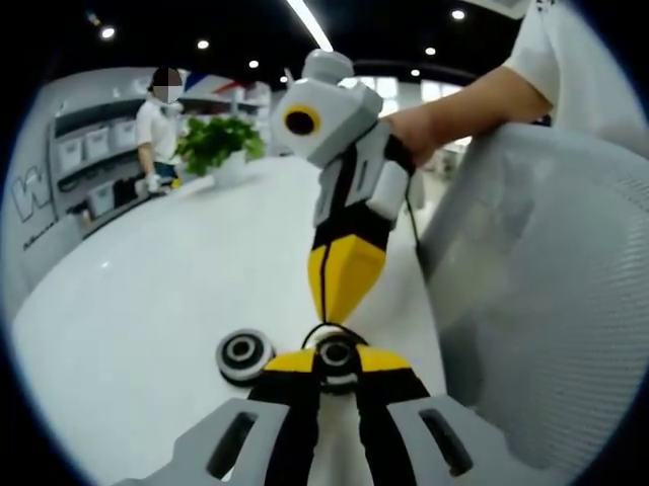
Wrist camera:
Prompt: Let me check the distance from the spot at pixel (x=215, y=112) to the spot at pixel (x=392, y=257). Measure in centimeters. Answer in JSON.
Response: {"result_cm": 373.8}

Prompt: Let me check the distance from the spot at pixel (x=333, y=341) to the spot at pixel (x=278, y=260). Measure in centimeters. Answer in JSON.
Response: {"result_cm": 15.0}

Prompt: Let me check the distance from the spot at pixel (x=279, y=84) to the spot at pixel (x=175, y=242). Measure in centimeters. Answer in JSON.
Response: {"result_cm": 535.9}

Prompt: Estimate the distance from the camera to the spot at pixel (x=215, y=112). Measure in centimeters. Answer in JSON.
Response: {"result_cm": 257.7}

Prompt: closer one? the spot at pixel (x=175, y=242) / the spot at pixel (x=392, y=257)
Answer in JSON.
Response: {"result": "spot at pixel (x=392, y=257)"}

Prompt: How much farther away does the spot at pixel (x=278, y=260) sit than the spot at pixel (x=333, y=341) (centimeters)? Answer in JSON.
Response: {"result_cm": 12.7}

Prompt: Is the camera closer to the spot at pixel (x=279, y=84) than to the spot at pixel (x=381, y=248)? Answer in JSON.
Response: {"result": false}

